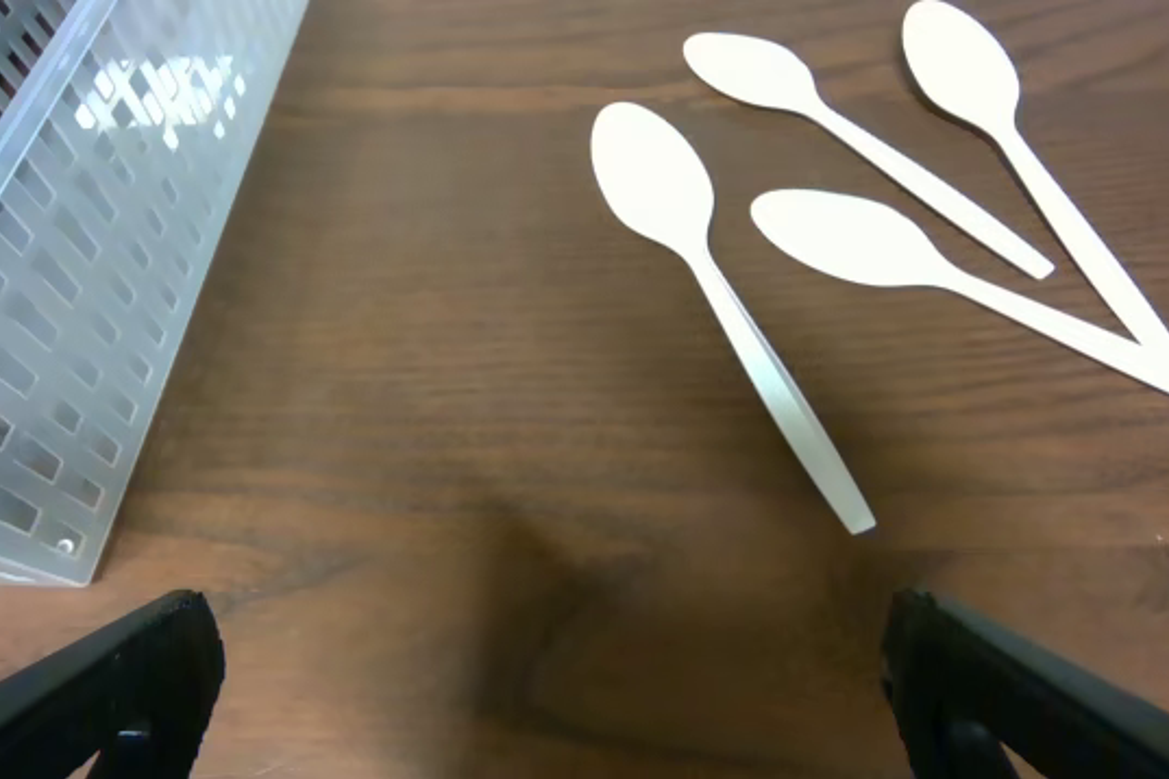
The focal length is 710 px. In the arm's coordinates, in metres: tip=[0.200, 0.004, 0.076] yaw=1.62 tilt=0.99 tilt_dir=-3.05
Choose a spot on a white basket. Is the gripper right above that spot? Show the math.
White basket: pixel (57, 116)
Where the gripper would land: (562, 727)
Error right in the picture ≈ -0.123 m
Error up in the picture ≈ 0.130 m
Picture right, in the arm's axes = (cos(yaw), sin(yaw)) = (cos(1.62), sin(1.62)) = (-0.049, 0.999)
Picture up, in the arm's axes = (-sin(yaw), cos(yaw)) = (-0.999, -0.049)
Move = error right * picture right + error up * picture up = -0.123 * (-0.049, 0.999) + 0.130 * (-0.999, -0.049) = (-0.124, -0.129) m
Target = tip + move = (0.200, 0.004) + (-0.124, -0.129) = (0.076, -0.125) m
Distance to move = sqrt((-0.124)^2 + (-0.129)^2) = 0.179 m
Lined up (within 0.02 m)? 0.179 >= 0.02, so no
